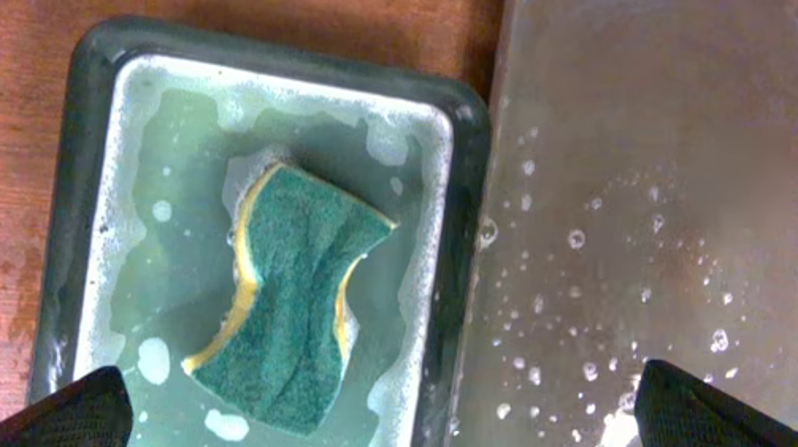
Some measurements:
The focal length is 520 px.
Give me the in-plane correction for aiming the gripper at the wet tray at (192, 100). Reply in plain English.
97 millimetres to the left and 9 millimetres up to line up with the wet tray at (192, 100).

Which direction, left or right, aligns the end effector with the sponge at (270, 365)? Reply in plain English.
Left!

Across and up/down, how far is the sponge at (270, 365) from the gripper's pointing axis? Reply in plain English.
The alignment correction needed for the sponge at (270, 365) in the gripper's frame is 55 millimetres to the left and 100 millimetres down.

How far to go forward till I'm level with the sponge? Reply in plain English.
I'd say 115 millimetres.

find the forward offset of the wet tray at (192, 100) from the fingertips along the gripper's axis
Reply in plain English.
183 millimetres.

